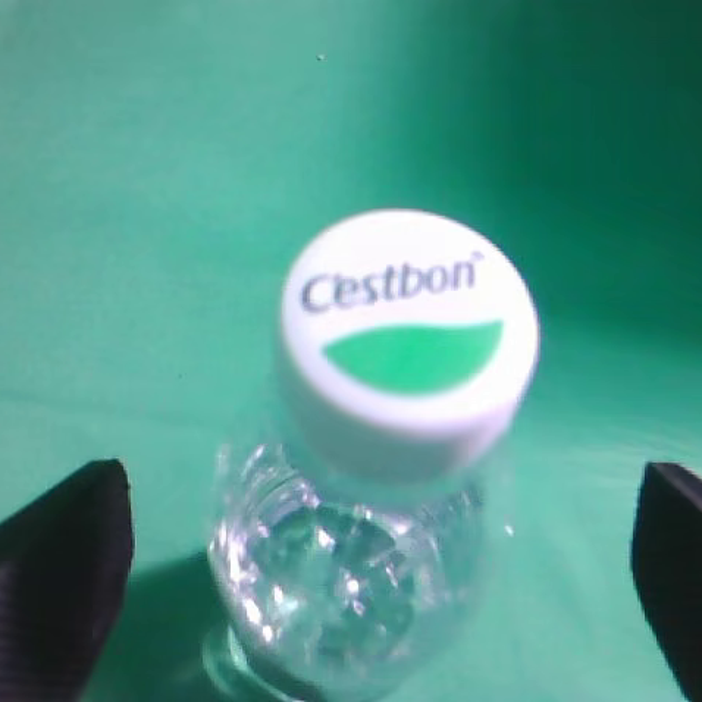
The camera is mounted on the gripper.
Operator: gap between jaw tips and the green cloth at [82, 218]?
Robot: 24.4 centimeters away.
